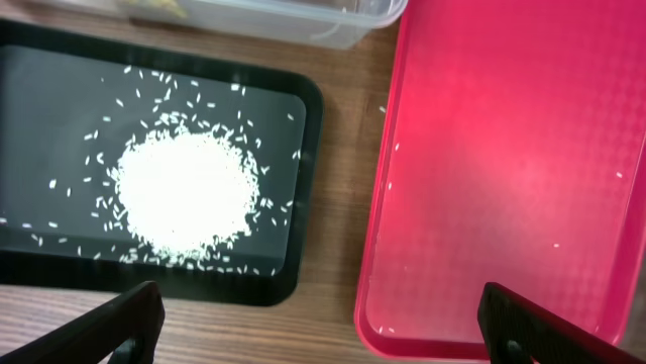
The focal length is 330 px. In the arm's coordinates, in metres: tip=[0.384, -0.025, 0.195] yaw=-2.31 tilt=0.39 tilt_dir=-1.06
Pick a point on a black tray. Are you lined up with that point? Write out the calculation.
Black tray: pixel (45, 266)
Going straight down, the gripper lands at: (293, 200)
Gap right in the picture ≈ -0.205 m
Gap up in the picture ≈ -0.054 m
Picture right, in the arm's axes = (cos(yaw), sin(yaw)) = (cos(-2.31), sin(-2.31)) = (-0.674, -0.739)
Picture up, in the arm's axes = (-sin(yaw), cos(yaw)) = (0.739, -0.674)
Move = gap right × picture right + gap up × picture up = -0.205 × (-0.674, -0.739) + (-0.054) × (0.739, -0.674) = (0.098, 0.188) m
Goal = tip + move = (0.384, -0.025) + (0.098, 0.188) = (0.482, 0.163) m
Distance to move = √(0.098² + 0.188²) = 0.212 m
Lined up (within 0.02 m)? 0.212 ≥ 0.02, so no
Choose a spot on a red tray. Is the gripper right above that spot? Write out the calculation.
Red tray: pixel (510, 195)
Going straight down, the gripper lands at: (293, 200)
Gap right in the picture ≈ 0.216 m
Gap up in the picture ≈ 0.003 m
Picture right, in the arm's axes = (cos(yaw), sin(yaw)) = (cos(-2.31), sin(-2.31)) = (-0.674, -0.739)
Picture up, in the arm's axes = (-sin(yaw), cos(yaw)) = (0.739, -0.674)
Move = gap right × picture right + gap up × picture up = 0.216 × (-0.674, -0.739) + 0.003 × (0.739, -0.674) = (-0.143, -0.162) m
Goal = tip + move = (0.384, -0.025) + (-0.143, -0.162) = (0.241, -0.187) m
Distance to move = √((-0.143)² + (-0.162)²) = 0.216 m
Lined up (within 0.02 m)? 0.216 ≥ 0.02, so no
